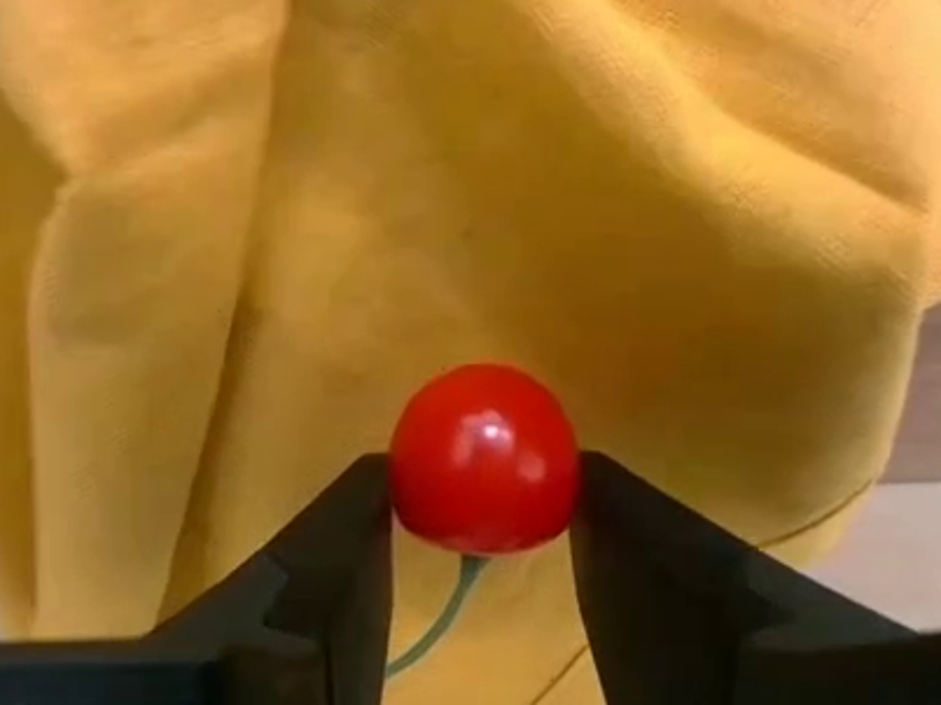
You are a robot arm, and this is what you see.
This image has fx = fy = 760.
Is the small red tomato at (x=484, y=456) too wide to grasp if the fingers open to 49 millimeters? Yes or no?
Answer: no
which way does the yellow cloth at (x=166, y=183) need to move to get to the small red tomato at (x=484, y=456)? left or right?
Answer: right
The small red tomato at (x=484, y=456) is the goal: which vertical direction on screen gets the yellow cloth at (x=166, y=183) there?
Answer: down
